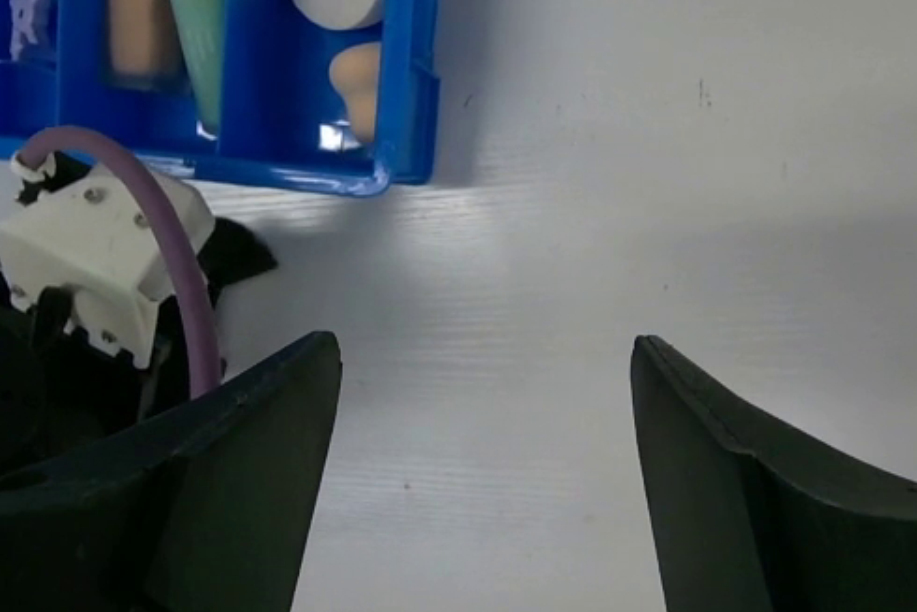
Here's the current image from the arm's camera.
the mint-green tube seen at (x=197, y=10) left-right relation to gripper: Left
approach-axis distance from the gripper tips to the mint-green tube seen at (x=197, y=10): 215 millimeters
